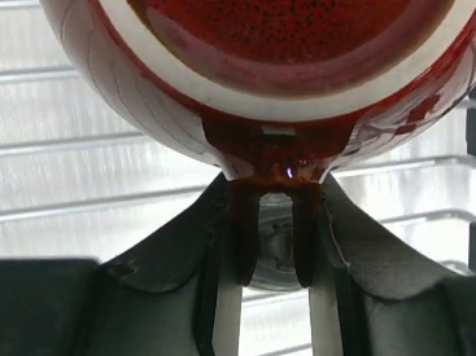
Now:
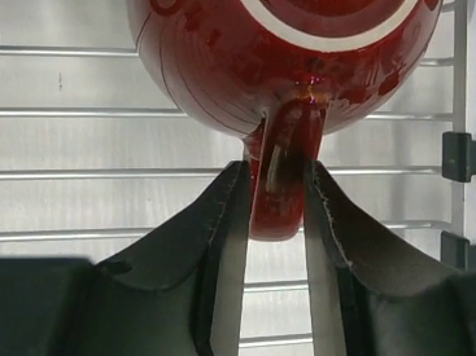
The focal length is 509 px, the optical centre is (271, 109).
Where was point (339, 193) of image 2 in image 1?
on the gripper
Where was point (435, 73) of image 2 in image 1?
out of view
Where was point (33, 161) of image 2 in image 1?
out of view
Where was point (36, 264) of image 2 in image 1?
on the gripper
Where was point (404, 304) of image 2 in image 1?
on the gripper
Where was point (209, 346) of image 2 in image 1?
on the gripper
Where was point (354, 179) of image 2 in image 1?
out of view
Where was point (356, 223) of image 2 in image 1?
on the gripper
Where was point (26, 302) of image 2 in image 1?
on the gripper
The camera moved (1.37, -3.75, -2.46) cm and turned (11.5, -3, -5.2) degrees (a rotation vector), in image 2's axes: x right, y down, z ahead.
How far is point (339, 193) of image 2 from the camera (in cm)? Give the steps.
In image 1: it moves with the camera, so can't triangulate
Estimated depth ≈ 11.4 cm
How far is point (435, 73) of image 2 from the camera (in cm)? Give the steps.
In image 1: out of view, so can't triangulate
Estimated depth ≈ 26.8 cm
